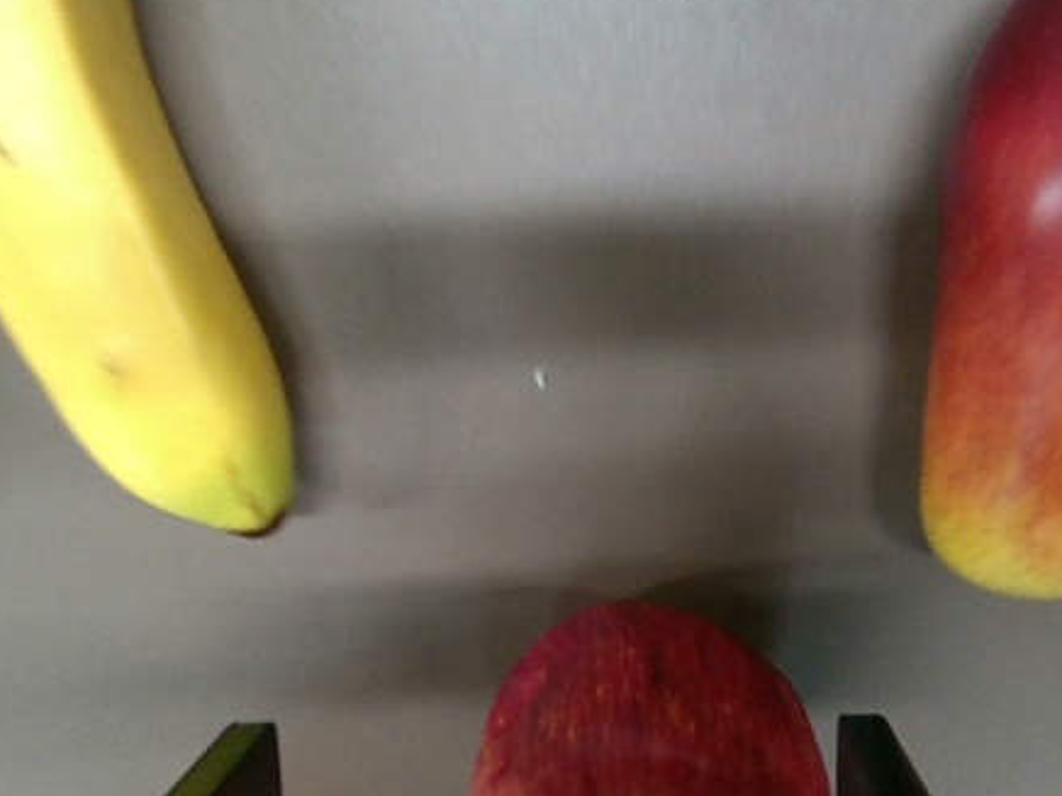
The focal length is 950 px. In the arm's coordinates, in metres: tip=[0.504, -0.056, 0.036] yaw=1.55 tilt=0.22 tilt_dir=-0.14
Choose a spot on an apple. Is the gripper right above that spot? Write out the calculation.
Apple: at (646, 782)
Going straight down, the gripper lands at: (564, 739)
Offset right in the picture: about 0.015 m
Offset up in the picture: about -0.001 m
Picture right, in the arm's axes = (cos(yaw), sin(yaw)) = (cos(1.55), sin(1.55)) = (0.021, 1.000)
Picture up, in the arm's axes = (-sin(yaw), cos(yaw)) = (-1.000, 0.021)
Move = offset right * picture right + offset up * picture up = 0.015 * (0.021, 1.000) + (-0.001) * (-1.000, 0.021) = (0.001, 0.015) m
New position = tip + move = (0.504, -0.056) + (0.001, 0.015) = (0.505, -0.041) m
Length of the move = sqrt(0.001^2 + 0.015^2) = 0.015 m
Lined up (within 0.02 m)? 0.015 < 0.02, so yes
